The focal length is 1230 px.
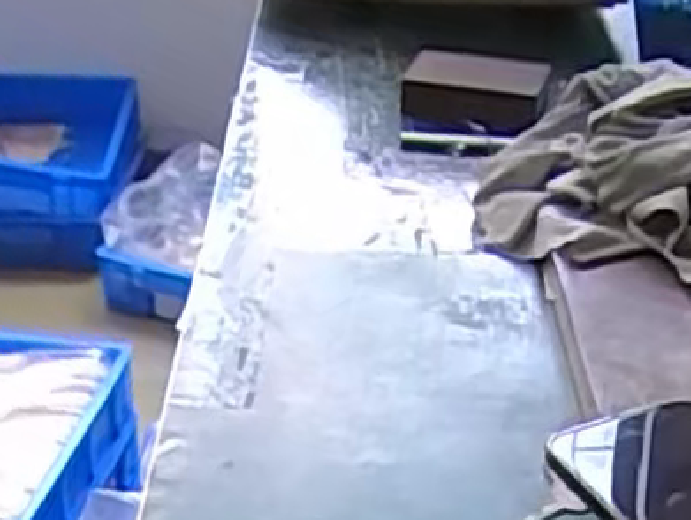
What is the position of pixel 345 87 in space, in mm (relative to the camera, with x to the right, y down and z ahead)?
(0, -136, 990)

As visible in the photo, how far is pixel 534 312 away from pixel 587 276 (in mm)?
34

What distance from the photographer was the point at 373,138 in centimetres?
90.5

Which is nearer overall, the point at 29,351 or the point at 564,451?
the point at 564,451

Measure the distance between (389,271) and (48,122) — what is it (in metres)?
2.244

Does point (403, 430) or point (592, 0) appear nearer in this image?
point (403, 430)

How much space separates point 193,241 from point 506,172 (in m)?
1.505

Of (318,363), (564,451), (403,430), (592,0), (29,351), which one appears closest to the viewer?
(564,451)

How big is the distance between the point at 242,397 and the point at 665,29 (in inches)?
20.27

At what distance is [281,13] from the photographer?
1.200m

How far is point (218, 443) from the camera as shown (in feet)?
1.790

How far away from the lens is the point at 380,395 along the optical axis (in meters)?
0.580

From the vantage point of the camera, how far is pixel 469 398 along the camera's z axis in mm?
576

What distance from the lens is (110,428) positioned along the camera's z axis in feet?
5.569

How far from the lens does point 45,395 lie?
5.207 feet

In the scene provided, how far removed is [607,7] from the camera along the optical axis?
103.3cm

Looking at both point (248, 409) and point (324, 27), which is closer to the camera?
point (248, 409)

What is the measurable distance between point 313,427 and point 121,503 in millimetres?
841

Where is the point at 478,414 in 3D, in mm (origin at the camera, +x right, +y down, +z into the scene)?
(61, 71, 564)

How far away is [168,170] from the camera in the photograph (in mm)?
2363

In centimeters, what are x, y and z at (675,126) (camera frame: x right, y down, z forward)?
(18.5, -7.4, 68.9)

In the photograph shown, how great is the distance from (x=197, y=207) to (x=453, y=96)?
53.52 inches

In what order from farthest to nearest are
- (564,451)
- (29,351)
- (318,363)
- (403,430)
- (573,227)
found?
1. (29,351)
2. (573,227)
3. (318,363)
4. (403,430)
5. (564,451)
